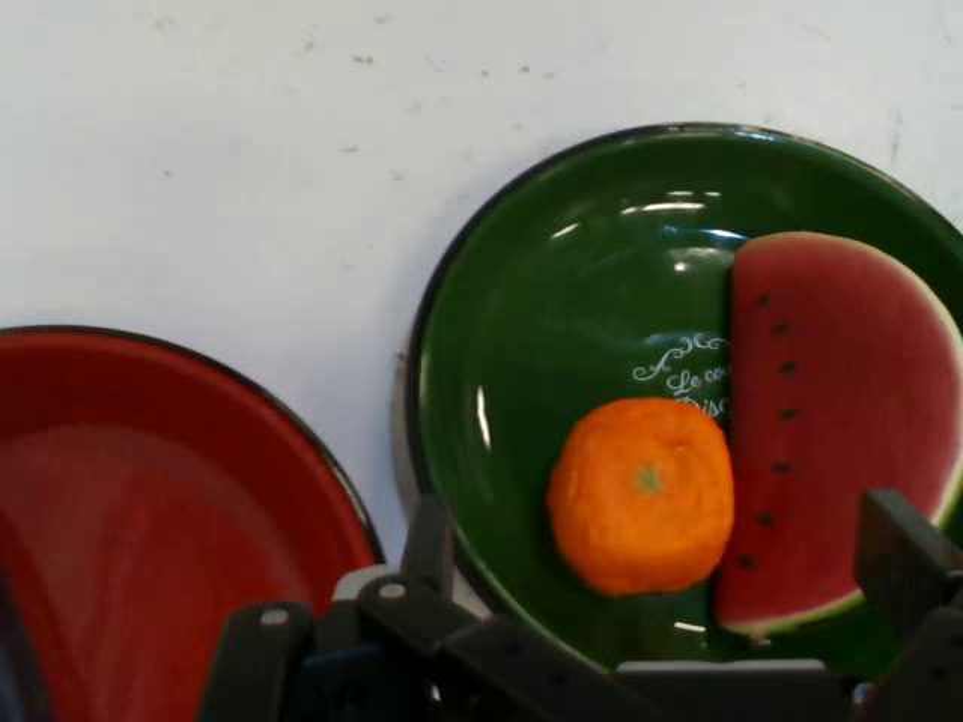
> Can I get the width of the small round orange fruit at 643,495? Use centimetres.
6.0
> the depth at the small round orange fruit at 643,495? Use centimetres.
28.3
